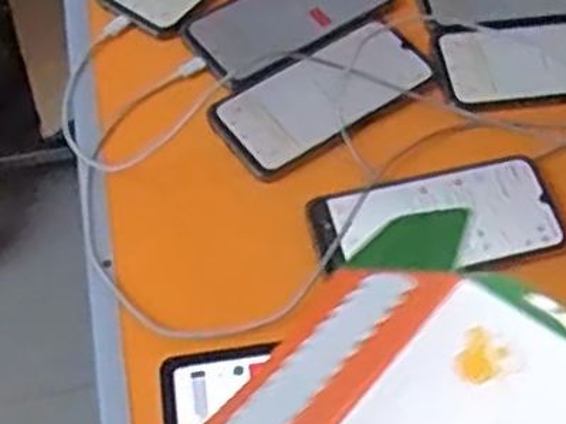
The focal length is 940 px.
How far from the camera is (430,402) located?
0.657ft

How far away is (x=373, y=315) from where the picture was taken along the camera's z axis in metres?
0.221

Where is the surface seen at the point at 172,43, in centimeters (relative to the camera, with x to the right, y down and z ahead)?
(-8.7, -13.4, 74.3)

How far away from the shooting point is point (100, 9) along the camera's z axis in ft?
2.480

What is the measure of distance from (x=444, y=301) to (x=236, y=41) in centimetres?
54.1

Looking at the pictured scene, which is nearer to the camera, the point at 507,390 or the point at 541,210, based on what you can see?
the point at 507,390

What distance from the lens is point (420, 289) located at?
8.80 inches

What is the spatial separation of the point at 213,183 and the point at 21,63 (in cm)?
105.6

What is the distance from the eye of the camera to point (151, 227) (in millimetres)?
671

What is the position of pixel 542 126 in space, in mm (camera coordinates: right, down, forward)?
(195, -64, 695)

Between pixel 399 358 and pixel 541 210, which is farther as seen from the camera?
pixel 541 210

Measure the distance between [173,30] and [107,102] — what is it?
0.081 metres

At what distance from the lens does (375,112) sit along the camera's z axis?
696 millimetres

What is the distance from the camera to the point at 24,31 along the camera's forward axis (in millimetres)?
1646

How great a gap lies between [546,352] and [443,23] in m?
0.565

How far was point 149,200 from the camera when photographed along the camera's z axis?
0.672 meters

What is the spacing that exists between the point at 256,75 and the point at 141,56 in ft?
0.311

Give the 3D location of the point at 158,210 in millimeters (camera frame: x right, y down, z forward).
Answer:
(-88, -1, 670)

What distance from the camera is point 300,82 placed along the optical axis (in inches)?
27.77

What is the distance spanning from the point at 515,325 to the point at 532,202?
44.5cm
